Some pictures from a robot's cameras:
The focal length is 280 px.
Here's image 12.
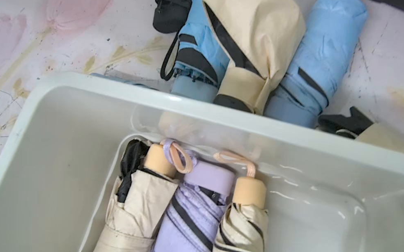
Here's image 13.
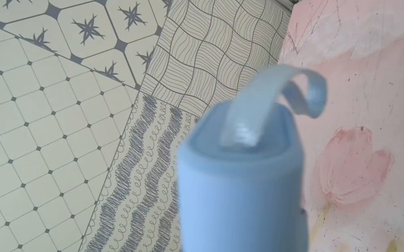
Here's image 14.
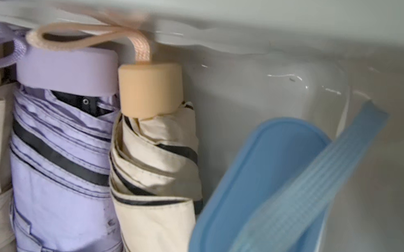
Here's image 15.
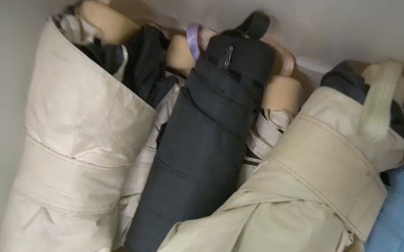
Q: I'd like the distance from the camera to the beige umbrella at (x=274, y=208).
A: 0.12 metres
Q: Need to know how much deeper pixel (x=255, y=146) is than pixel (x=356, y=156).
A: 0.05 metres
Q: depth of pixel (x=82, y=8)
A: 0.17 metres
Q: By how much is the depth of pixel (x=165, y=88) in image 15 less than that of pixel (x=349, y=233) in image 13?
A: 0.14 metres
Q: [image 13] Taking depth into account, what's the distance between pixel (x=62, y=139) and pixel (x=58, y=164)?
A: 0.04 metres
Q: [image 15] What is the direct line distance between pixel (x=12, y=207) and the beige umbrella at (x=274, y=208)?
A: 0.15 metres
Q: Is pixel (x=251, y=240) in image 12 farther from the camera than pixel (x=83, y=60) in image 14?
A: yes
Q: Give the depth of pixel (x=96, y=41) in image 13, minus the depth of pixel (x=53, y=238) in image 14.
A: 0.35 metres
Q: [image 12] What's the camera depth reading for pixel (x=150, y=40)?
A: 0.40 metres
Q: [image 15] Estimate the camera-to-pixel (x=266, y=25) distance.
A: 0.14 metres
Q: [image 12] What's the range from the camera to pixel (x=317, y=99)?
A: 0.28 metres
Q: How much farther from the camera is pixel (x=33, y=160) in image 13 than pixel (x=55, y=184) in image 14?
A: 0.33 metres
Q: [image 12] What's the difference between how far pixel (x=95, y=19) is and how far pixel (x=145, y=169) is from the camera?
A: 0.16 metres
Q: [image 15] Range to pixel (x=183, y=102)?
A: 0.18 metres
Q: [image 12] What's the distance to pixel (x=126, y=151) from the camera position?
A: 0.29 metres
